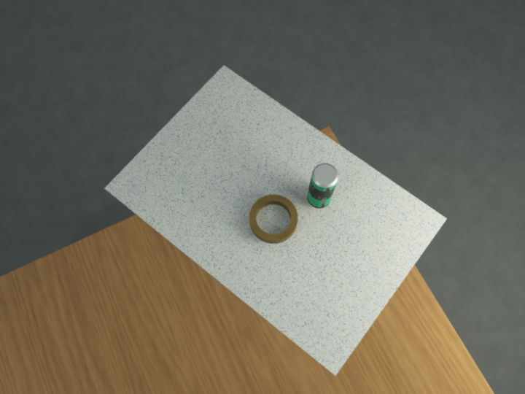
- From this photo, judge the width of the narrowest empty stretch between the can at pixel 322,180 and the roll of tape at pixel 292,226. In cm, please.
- 3.6 cm
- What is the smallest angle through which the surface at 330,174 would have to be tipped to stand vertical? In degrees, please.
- 90 degrees
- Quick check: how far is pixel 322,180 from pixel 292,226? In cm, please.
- 13.7 cm
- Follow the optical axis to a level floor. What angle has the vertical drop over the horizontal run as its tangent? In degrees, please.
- 69 degrees
